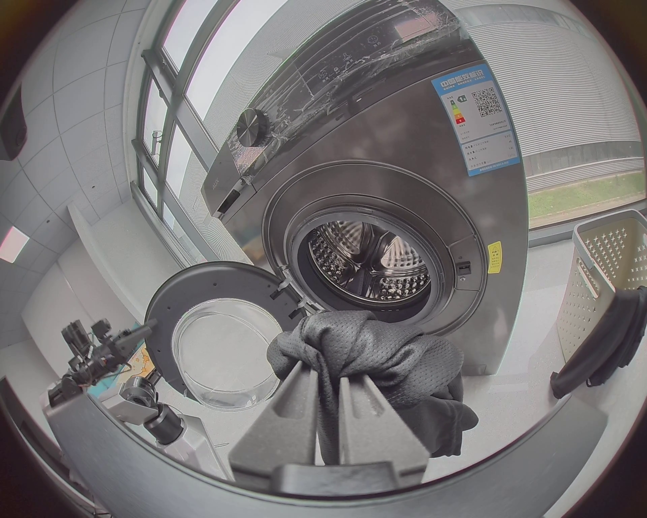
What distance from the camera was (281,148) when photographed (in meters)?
0.226

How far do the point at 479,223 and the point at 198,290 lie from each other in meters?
0.526

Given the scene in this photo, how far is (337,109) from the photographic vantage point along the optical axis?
0.165m

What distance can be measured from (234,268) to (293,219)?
0.618ft

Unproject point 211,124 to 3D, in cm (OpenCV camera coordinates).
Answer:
(-86.1, -103.2, 99.5)

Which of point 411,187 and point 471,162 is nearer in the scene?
point 471,162

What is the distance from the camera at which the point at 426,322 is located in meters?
0.332

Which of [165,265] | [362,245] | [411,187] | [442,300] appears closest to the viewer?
[411,187]

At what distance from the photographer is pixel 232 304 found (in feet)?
1.262

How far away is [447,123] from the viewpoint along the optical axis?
0.130 m

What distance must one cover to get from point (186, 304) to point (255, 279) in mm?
179

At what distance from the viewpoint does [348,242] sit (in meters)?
0.667

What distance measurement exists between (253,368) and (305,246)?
368mm

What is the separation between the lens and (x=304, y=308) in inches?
20.14

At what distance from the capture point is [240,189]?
1.041 ft

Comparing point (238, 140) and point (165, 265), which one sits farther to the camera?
point (165, 265)

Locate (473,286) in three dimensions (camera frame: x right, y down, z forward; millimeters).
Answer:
(243, 45, 229)

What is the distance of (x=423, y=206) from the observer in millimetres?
205

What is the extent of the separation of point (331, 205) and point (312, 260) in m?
0.227

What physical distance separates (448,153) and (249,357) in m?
0.571

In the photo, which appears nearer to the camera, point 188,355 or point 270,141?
point 270,141

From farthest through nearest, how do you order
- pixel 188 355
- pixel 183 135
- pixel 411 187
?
1. pixel 183 135
2. pixel 188 355
3. pixel 411 187

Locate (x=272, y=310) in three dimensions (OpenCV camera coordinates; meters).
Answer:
(-0.131, 0.133, 0.432)
